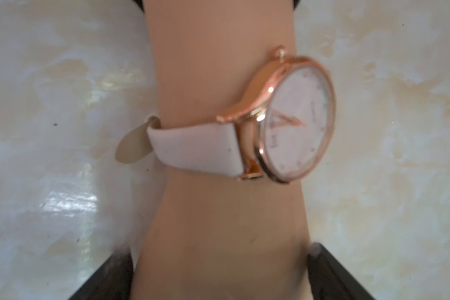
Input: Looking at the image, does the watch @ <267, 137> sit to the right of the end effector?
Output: yes
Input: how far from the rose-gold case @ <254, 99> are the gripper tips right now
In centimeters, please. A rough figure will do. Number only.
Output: 7
